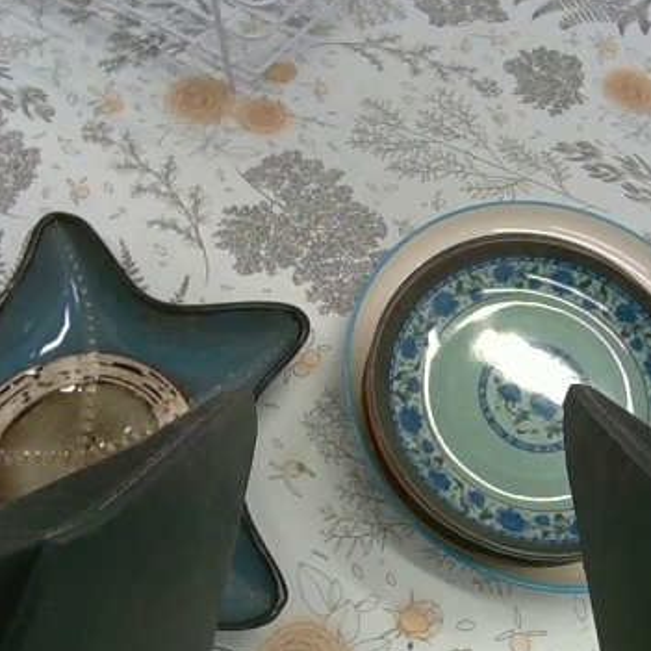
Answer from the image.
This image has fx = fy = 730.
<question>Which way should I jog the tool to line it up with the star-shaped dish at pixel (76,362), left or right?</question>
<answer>left</answer>
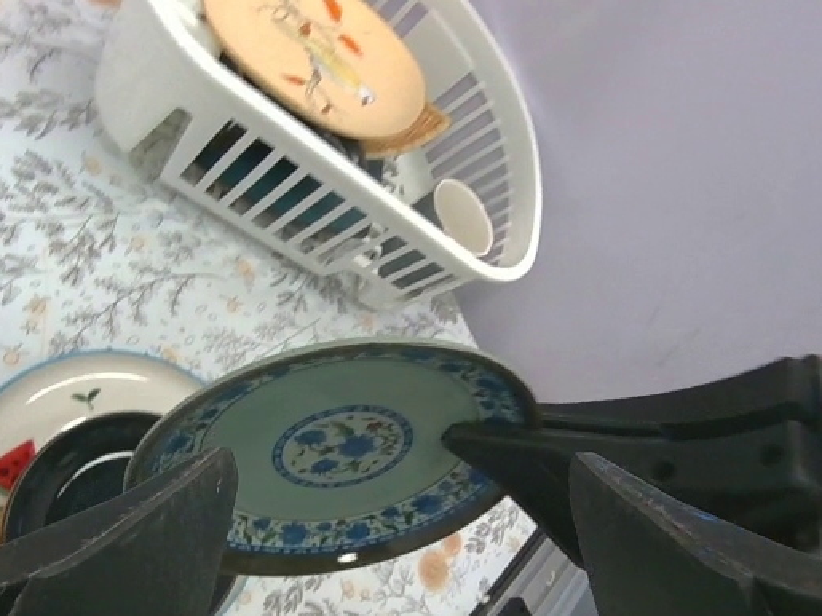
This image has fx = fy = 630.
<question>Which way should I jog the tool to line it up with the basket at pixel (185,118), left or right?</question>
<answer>left</answer>
